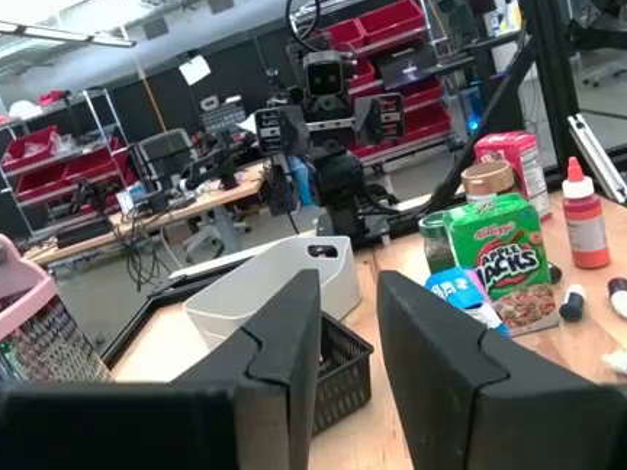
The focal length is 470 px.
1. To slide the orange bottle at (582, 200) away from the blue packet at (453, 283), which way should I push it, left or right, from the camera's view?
right
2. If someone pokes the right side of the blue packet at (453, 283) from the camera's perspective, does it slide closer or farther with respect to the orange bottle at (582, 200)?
farther
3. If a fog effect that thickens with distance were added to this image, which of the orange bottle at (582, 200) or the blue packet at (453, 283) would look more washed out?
the orange bottle
